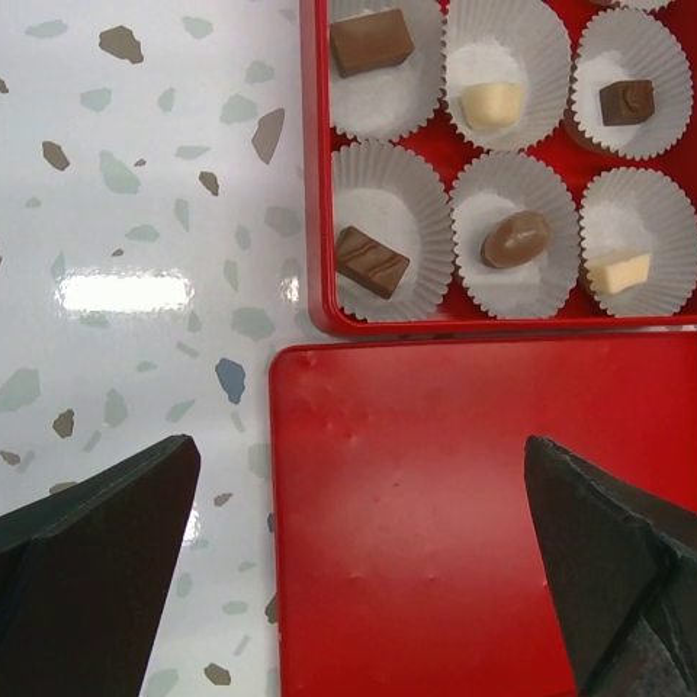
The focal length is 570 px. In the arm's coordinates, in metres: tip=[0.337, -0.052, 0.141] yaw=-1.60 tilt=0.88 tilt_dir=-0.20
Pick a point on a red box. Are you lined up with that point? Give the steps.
Red box: pixel (311, 174)
Where the gripper would land if lowered straight down: (313, 410)
Gap right in the picture ≈ -0.005 m
Gap up in the picture ≈ 0.102 m
Picture right, in the arm's axes = (cos(yaw), sin(yaw)) = (cos(-1.60), sin(-1.60)) = (-0.029, -1.000)
Picture up, in the arm's axes = (-sin(yaw), cos(yaw)) = (1.000, -0.029)
Move = gap right × picture right + gap up × picture up = -0.005 × (-0.029, -1.000) + 0.102 × (1.000, -0.029) = (0.102, 0.002) m
Target = tip + move = (0.337, -0.052) + (0.102, 0.002) = (0.439, -0.050) m
Distance to move = √(0.102² + 0.002²) = 0.102 m
Lined up (within 0.02 m)? 0.102 ≥ 0.02, so no
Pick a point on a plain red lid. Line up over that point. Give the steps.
Plain red lid: pixel (497, 494)
Where the gripper would land if lowered straight down: (313, 410)
Gap right in the picture ≈ 0.095 m
Gap up in the picture ≈ -0.045 m
Picture right, in the arm's axes = (cos(yaw), sin(yaw)) = (cos(-1.60), sin(-1.60)) = (-0.029, -1.000)
Picture up, in the arm's axes = (-sin(yaw), cos(yaw)) = (1.000, -0.029)
Move = gap right × picture right + gap up × picture up = 0.095 × (-0.029, -1.000) + (-0.045) × (1.000, -0.029) = (-0.048, -0.094) m
Target = tip + move = (0.337, -0.052) + (-0.048, -0.094) = (0.289, -0.146) m
Distance to move = √((-0.048)² + (-0.094)²) = 0.106 m
Lined up to begin with (within 0.02 m)? 0.106 ≥ 0.02, so no
